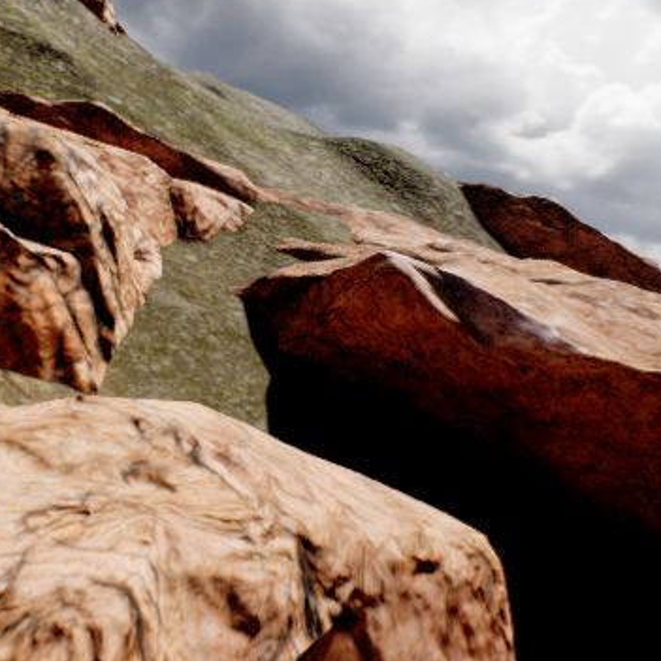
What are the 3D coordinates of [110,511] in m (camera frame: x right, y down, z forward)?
(-3.75, 2.99, 10.41)

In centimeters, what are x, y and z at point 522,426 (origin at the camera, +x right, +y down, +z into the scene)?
(691, 332, 2344)

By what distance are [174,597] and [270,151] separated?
4826cm

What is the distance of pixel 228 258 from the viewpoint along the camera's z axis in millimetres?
30337

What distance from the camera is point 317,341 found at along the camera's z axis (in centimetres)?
2456

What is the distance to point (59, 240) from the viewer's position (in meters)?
17.8

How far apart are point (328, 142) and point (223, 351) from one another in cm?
4974

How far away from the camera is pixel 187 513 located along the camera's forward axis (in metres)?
11.3

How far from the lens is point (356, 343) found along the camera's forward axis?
78.3ft

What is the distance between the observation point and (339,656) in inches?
488

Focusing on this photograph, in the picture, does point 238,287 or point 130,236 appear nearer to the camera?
point 130,236

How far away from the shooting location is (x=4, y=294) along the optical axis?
608 inches

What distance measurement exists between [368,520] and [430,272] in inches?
437

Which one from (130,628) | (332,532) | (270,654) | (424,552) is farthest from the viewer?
(424,552)

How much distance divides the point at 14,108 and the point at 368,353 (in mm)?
26553

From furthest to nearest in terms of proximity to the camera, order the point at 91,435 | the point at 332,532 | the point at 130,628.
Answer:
the point at 332,532 → the point at 91,435 → the point at 130,628

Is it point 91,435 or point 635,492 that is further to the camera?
point 635,492

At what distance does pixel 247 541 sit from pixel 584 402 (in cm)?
1439

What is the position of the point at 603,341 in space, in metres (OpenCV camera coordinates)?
(10.76, 0.26, 25.34)

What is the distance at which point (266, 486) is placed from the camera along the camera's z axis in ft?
44.1

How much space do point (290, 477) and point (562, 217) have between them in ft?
194

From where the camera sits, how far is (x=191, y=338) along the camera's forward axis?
22677 millimetres

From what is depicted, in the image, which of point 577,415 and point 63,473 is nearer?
point 63,473
